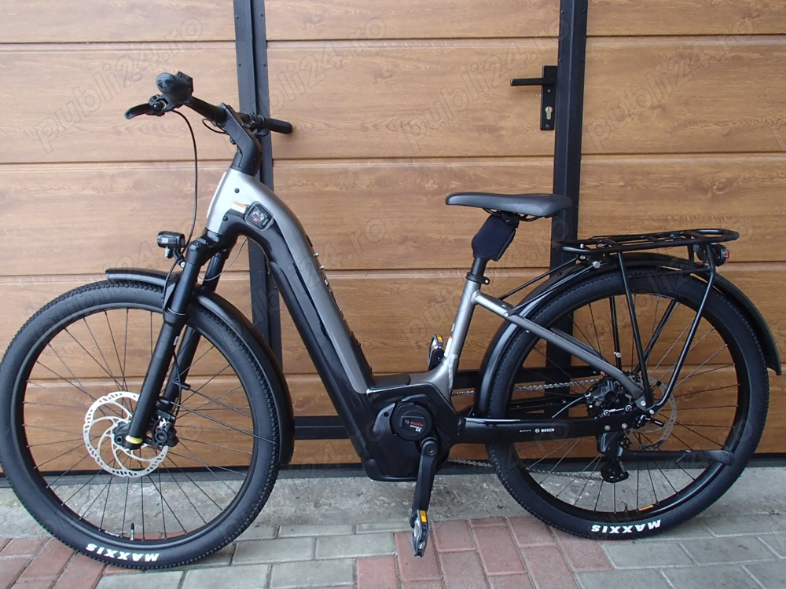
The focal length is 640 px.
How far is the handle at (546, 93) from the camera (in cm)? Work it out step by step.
Edge pixels: (544, 65), (544, 130)
Actual size ≈ 17.3 cm
Size in the image = 130 - 65 = 65 px
Distance from the camera = focal length * actual size / size in the image = 640 * 17.3 / 65 = 170.3 cm
